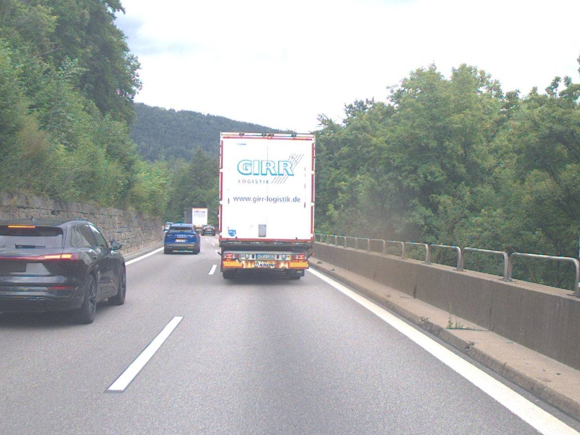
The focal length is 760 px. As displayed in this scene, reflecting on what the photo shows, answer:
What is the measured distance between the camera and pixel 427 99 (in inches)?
1501

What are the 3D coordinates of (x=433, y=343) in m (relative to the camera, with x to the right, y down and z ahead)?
(1.98, 1.66, 10.40)

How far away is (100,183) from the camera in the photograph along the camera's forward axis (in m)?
33.2

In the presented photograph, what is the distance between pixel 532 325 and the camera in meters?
9.43

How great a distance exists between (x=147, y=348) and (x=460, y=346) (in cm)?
409

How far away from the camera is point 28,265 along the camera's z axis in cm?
1017

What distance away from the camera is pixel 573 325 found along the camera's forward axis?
8169 mm

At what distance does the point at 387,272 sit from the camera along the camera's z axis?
64.2 ft

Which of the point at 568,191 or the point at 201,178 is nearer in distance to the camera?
the point at 201,178

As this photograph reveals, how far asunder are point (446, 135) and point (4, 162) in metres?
26.0

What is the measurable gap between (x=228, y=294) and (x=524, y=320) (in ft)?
31.1

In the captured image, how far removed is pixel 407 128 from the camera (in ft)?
126

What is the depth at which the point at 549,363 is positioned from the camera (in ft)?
27.0

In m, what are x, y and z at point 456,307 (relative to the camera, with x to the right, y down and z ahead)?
(2.85, 1.47, 12.89)

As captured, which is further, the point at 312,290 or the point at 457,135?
the point at 457,135

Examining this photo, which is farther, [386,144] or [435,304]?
[386,144]

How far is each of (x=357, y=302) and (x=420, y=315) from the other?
371 cm

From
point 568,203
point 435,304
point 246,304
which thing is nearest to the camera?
point 435,304

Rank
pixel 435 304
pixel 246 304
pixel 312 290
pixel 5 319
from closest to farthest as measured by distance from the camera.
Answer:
pixel 5 319
pixel 435 304
pixel 246 304
pixel 312 290

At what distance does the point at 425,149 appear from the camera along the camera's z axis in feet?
138

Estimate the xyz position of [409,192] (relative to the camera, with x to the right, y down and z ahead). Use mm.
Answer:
(7176, -1409, 45470)

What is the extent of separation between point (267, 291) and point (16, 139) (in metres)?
7.81

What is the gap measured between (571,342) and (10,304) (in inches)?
280
